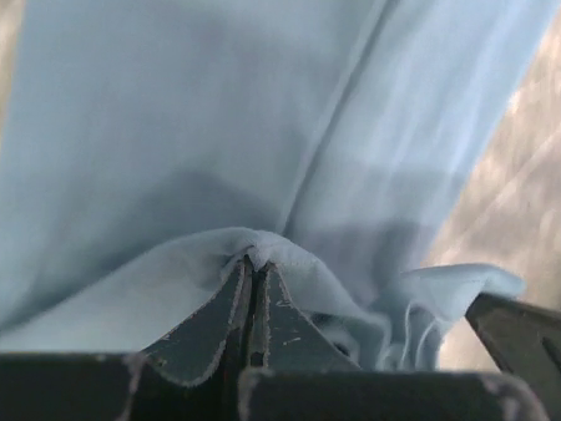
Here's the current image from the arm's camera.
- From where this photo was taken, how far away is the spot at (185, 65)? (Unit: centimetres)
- around 19.9 cm
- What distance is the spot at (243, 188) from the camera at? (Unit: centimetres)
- around 23.6 cm
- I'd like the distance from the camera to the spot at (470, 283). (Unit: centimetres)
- around 23.1 cm
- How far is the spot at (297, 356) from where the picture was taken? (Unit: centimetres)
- around 7.9 cm
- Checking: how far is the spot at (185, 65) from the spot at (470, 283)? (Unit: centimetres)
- around 16.3 cm
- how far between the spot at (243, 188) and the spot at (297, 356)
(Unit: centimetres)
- around 16.2 cm
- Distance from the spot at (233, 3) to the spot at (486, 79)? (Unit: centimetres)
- around 16.1 cm
